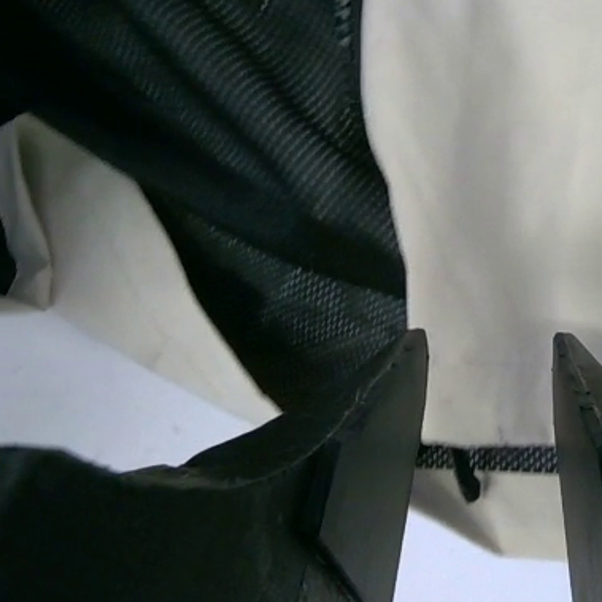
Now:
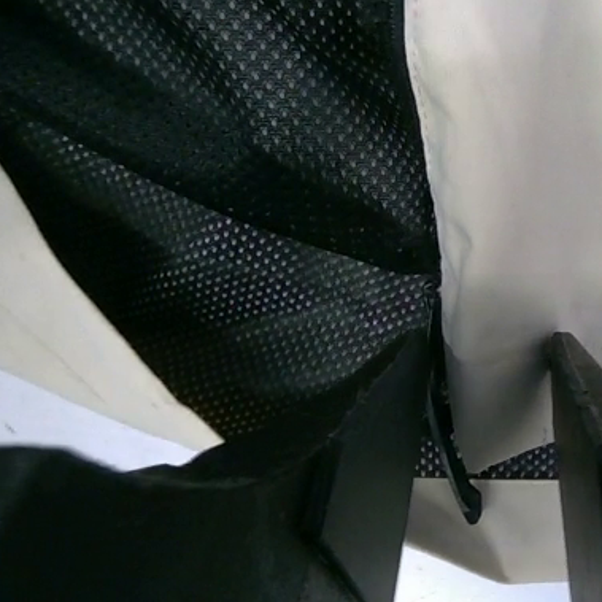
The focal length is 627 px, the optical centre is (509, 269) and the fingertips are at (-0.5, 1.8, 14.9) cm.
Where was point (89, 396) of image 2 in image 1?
[219, 398]
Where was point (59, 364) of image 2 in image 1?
[201, 376]
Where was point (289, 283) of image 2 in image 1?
[343, 315]
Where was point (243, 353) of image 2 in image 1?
[315, 367]
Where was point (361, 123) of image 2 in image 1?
[364, 192]
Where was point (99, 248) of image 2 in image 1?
[232, 292]
